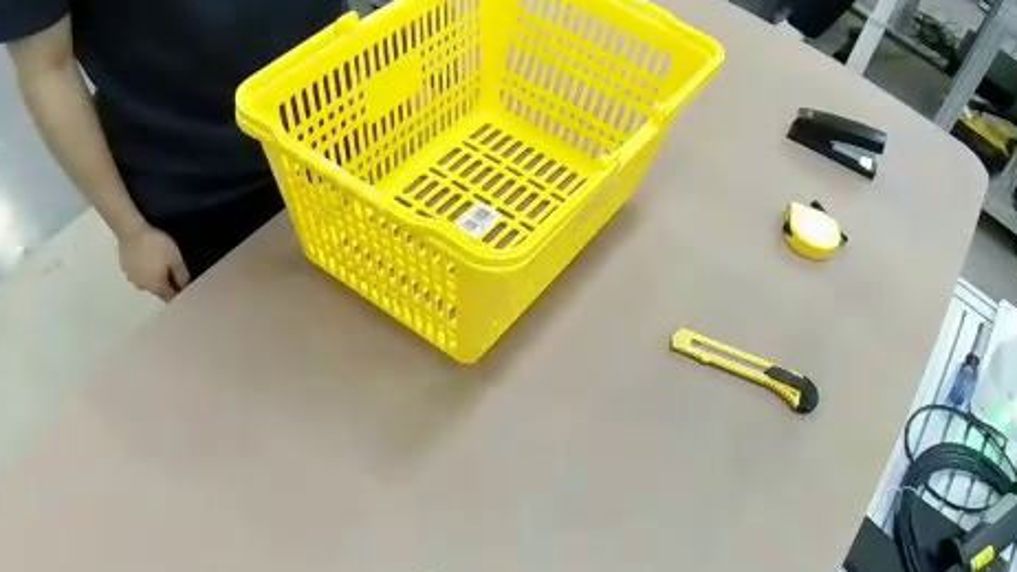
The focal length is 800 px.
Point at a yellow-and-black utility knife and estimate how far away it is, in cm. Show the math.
Location: (789, 386)
Endpoints: (677, 332), (817, 402)
Size in pixels = √((817 − 677)² + (402 − 332)²) = 157 px
Actual size ≈ 14.3 cm
Depth = focal length × actual size ÷ size in pixels = 800 × 14.3 ÷ 157 = 72.9 cm
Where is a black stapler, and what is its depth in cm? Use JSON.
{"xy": [841, 139], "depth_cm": 85.6}
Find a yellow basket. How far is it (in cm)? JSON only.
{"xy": [456, 135], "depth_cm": 79.2}
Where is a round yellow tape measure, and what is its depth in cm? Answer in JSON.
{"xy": [813, 234], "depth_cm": 78.4}
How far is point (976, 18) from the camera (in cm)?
286.7
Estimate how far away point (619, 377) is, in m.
0.683
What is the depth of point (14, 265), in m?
1.698
